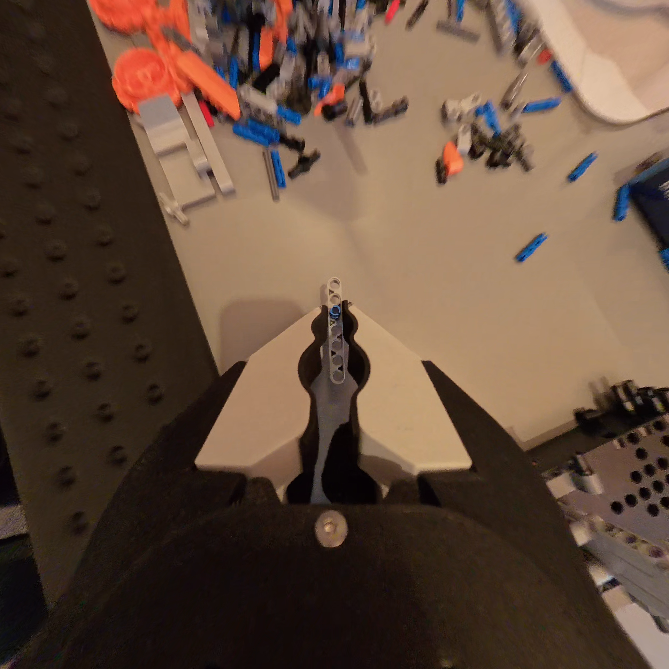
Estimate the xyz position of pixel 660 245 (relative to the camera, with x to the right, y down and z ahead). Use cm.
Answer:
(21.1, -5.8, 18.2)

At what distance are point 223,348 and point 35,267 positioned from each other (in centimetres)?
10.0

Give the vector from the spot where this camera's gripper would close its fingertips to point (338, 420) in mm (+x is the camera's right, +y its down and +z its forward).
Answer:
(2, 63, 7)

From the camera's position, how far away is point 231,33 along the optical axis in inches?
7.10

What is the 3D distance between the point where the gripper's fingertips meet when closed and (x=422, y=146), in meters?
0.128

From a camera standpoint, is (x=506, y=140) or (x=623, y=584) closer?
(x=623, y=584)

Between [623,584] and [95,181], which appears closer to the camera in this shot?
[623,584]

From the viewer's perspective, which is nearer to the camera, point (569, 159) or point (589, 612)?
point (589, 612)

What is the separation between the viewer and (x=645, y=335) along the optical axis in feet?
0.570

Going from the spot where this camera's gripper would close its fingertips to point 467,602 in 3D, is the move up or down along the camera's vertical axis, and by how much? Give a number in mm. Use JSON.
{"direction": "down", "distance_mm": 55}

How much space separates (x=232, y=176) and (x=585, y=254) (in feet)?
0.755

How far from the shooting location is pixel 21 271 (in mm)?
142

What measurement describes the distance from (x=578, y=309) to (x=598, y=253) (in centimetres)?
4.1

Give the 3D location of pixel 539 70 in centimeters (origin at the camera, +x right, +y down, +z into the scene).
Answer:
(14.4, -18.5, 19.7)

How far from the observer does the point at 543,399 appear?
0.166 metres

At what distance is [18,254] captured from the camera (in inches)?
5.64

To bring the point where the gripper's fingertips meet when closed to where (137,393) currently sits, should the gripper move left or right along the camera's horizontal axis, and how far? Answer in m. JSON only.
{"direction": "left", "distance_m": 0.097}

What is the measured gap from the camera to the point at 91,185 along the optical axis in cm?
15.1

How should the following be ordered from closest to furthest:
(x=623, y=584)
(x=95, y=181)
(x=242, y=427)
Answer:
1. (x=242, y=427)
2. (x=623, y=584)
3. (x=95, y=181)

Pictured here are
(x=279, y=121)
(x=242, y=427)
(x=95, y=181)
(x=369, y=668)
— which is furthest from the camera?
(x=279, y=121)

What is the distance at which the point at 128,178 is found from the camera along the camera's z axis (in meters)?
0.159

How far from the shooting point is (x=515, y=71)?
7.70 inches

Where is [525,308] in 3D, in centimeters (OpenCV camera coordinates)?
(11.8, -1.6, 17.3)

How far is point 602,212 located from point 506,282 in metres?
0.083

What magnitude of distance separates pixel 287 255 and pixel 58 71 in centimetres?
16.3

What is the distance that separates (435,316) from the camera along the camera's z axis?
0.558 feet

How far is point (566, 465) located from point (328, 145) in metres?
0.223
